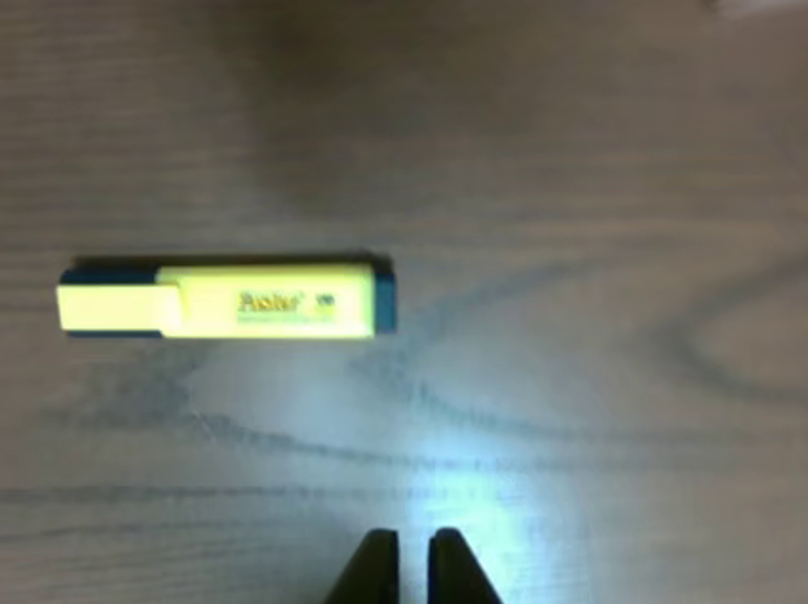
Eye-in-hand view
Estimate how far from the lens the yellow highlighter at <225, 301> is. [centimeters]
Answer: 21.3 cm
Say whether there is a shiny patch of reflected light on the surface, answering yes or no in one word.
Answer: Yes
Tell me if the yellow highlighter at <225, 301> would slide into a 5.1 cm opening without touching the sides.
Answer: Yep
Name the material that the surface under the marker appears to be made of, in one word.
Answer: Wood
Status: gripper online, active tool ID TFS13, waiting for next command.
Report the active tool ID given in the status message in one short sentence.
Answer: The active tool ID is TFS13.
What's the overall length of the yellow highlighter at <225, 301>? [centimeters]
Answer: 11.5 cm
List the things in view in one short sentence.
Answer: A yellow highlighter with dark ends lies on a wood-grain surface, with two dark gripper tips at the bottom edge.
